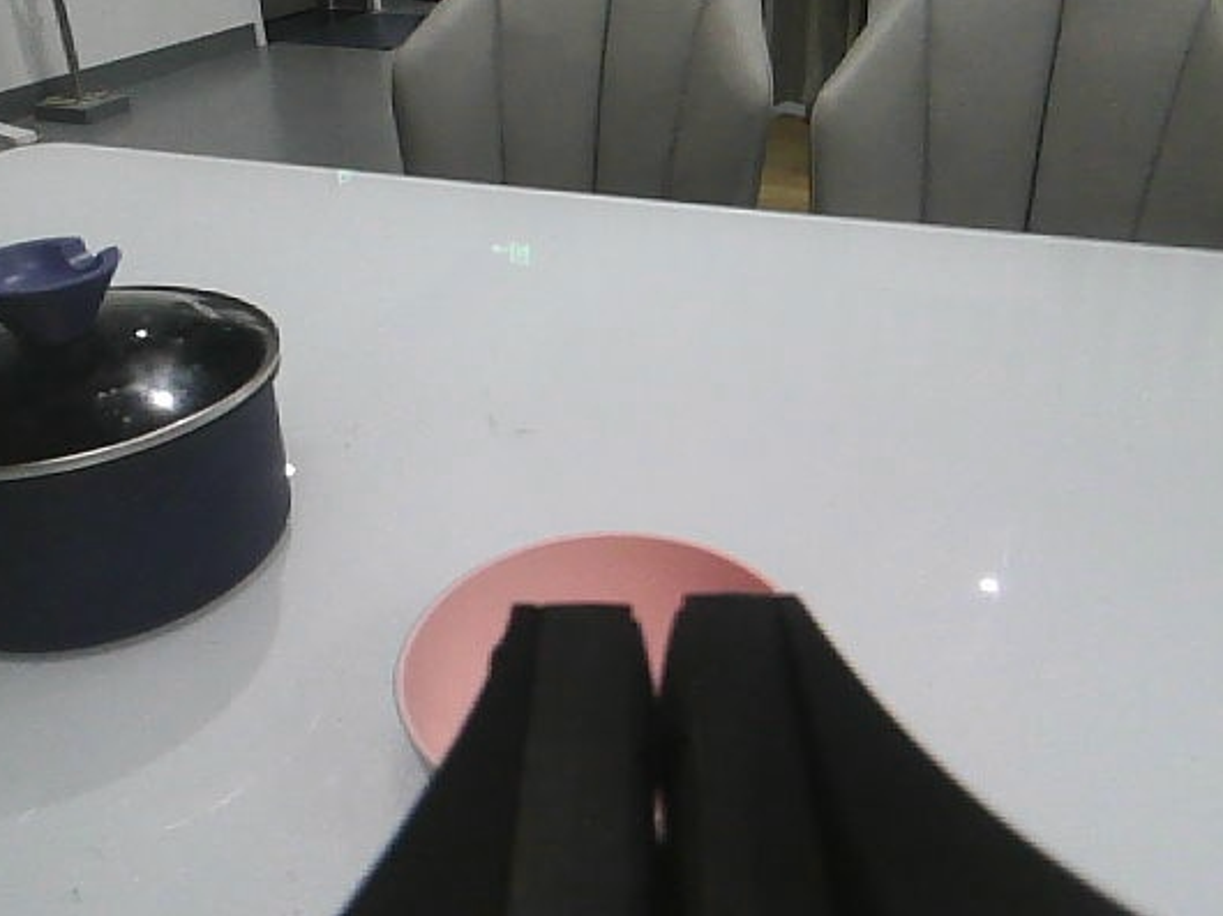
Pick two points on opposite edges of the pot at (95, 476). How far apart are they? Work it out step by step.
Real size ~ 15.6 cm
Opposite edges: (94, 254), (94, 644)
Size in the image = 644 - 254 = 390 px
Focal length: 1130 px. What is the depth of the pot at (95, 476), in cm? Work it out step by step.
Distance from the camera = focal length * real size / size in the image = 1130 * 15.6 / 390 = 45.2 cm
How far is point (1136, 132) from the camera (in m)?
1.20
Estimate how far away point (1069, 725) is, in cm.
41.7
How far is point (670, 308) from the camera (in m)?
0.76
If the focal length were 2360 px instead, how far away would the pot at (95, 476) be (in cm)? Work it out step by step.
Distance from the camera = focal length * real size / size in the image = 2360 * 15.6 / 390 = 94.4 cm
